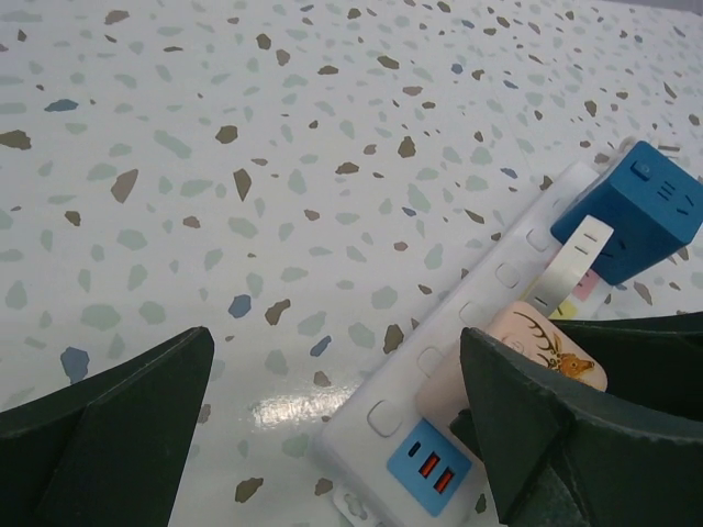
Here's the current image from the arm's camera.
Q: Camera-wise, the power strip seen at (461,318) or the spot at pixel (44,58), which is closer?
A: power strip seen at (461,318)
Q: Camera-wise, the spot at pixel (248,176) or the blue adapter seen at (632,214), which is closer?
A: blue adapter seen at (632,214)
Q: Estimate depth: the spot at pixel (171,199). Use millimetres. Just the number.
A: 277
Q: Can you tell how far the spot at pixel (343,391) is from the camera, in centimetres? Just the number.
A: 24.6
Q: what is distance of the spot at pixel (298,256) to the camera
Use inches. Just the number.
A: 11.0
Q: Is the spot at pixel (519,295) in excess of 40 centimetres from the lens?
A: No.
